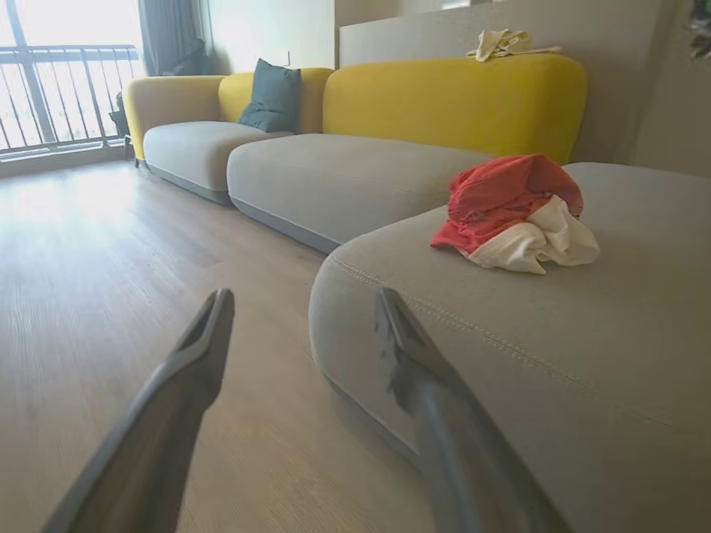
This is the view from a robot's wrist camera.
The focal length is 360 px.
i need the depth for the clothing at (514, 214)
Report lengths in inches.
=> 20 inches.
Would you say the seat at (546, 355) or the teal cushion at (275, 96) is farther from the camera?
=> The teal cushion.
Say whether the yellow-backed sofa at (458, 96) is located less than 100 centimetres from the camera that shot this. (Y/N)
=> N.
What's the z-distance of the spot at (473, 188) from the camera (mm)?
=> 521 millimetres.
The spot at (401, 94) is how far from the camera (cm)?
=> 154 centimetres.
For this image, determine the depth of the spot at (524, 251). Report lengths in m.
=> 0.48 metres.
